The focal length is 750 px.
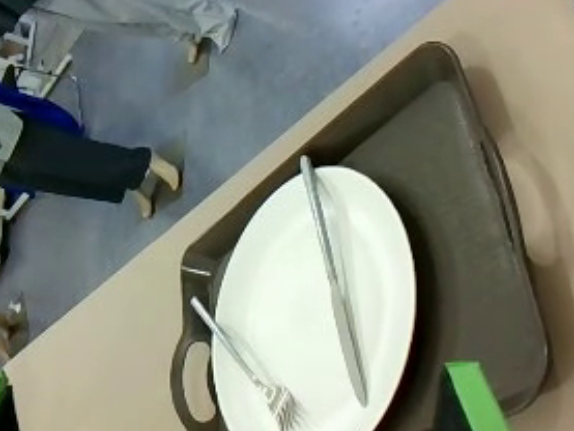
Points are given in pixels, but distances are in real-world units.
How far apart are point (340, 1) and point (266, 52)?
0.371 meters

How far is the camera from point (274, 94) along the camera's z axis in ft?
7.596

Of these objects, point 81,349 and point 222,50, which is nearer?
point 81,349

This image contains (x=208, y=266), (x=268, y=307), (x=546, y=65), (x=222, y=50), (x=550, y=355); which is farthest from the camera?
(x=222, y=50)

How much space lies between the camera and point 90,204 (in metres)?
3.446

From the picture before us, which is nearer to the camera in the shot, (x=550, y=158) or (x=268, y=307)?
(x=550, y=158)

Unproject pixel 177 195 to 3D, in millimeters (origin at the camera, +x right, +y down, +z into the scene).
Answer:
(-393, -70, 2689)

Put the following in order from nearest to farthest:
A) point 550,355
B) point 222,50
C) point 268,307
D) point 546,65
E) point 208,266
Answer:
point 550,355, point 546,65, point 268,307, point 208,266, point 222,50

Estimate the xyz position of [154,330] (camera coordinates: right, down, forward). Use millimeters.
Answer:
(-153, 135, 863)

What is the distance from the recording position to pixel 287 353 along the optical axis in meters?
0.637

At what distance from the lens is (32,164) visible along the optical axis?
2537 millimetres

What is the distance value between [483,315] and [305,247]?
7.72 inches

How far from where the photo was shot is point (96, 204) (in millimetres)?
3382

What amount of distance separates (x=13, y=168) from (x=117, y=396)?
1.849 meters

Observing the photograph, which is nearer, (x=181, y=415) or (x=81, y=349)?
(x=181, y=415)

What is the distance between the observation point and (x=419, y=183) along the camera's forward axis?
0.575 m

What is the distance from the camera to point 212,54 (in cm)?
272.7

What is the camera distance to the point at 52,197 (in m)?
3.942

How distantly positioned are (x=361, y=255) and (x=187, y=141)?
7.249ft

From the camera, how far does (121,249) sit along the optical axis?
9.969ft

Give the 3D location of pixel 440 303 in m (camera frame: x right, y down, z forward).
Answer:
(0.110, 0.063, 0.531)

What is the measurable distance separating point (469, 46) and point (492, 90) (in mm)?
50

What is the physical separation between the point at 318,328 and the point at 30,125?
216.2cm
